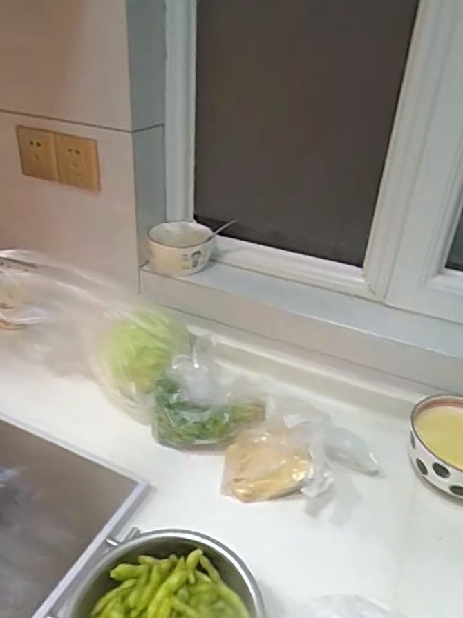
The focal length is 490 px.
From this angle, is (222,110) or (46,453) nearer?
(46,453)

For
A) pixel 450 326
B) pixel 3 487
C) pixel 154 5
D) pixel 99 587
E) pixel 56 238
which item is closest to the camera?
pixel 99 587

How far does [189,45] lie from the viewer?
74.0cm

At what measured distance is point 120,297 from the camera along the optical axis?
0.811 metres

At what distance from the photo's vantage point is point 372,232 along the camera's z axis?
0.819 metres

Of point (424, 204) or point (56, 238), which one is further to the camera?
point (56, 238)

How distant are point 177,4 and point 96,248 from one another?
39.45 inches

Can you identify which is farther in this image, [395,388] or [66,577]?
[395,388]

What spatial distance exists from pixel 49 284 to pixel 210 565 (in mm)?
495

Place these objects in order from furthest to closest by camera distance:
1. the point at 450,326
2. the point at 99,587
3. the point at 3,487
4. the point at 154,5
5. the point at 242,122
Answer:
the point at 242,122 → the point at 450,326 → the point at 154,5 → the point at 3,487 → the point at 99,587

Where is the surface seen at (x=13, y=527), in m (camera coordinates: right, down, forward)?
(-0.257, 0.257, 0.581)

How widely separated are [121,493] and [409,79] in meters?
0.671

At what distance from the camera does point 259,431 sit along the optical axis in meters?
0.676

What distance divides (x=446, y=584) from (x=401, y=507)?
0.324ft

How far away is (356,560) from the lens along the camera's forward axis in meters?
0.607

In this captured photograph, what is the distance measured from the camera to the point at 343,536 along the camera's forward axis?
24.63 inches

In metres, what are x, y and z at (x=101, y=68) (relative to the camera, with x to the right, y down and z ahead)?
(-0.179, -0.332, 0.680)

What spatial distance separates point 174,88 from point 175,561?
0.679 m

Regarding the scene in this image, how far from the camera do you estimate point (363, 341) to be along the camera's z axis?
2.557 feet

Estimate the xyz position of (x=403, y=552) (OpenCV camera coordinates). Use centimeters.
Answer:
(21.3, 30.1, 60.9)

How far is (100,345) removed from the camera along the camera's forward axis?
82.6cm

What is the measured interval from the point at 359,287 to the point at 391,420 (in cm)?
22.4

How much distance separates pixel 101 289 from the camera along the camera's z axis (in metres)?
0.801
